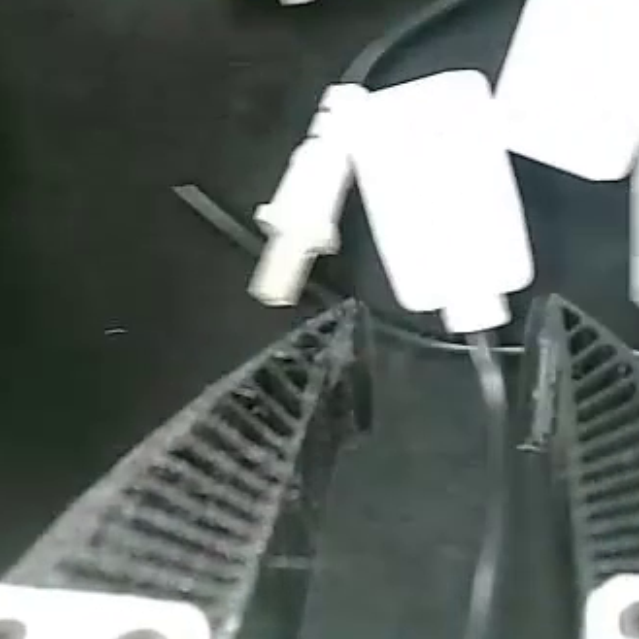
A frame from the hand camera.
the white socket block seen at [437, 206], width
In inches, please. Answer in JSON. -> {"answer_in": 1.3}
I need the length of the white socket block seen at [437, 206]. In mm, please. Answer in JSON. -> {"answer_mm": 55}
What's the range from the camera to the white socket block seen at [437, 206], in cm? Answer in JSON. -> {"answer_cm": 18.9}
